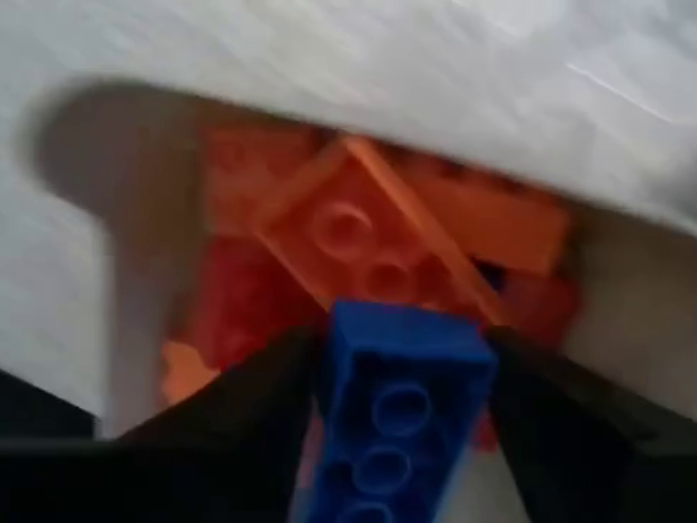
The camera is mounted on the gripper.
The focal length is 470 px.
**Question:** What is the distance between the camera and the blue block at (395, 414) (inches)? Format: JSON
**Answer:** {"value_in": 3.5}

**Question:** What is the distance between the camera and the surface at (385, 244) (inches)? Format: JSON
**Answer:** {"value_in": 4.2}

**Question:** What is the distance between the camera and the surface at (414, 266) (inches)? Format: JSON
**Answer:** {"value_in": 4.3}

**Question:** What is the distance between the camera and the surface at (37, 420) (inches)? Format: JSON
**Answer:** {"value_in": 9.2}

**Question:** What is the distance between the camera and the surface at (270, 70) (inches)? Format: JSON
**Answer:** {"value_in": 6.0}

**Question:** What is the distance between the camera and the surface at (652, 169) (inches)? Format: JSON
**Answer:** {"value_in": 5.8}

